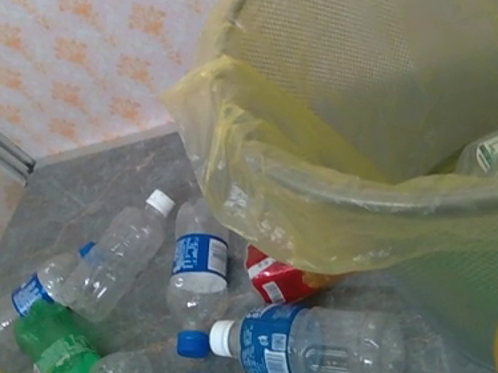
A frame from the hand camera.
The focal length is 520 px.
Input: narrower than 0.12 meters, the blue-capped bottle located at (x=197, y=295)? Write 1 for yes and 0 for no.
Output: 1
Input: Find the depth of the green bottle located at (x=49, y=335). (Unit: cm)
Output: 55.2 centimeters
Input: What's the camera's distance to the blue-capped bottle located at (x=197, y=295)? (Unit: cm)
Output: 50.5 centimeters
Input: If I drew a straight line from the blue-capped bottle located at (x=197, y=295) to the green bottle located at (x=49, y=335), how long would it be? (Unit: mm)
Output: 178 millimeters
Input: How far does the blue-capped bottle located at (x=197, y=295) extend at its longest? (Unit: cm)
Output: 15.5 centimeters
